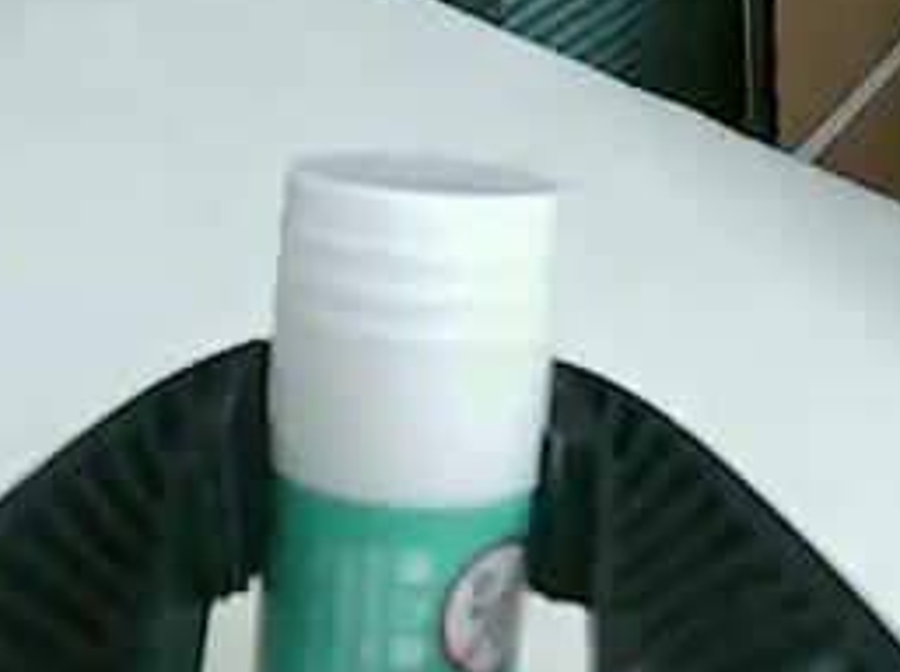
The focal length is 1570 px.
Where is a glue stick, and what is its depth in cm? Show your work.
Pixel: (411, 264)
Opposite edges: (266, 560), (524, 583)
Span in pixels = sqrt((524 - 266)**2 + (583 - 560)**2) = 259 px
Actual span ~ 2.1 cm
Depth = focal length * actual span / span in pixels = 1570 * 2.1 / 259 = 12.7 cm
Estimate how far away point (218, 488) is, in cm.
11.9
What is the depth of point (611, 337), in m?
0.515
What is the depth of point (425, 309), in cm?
12.2
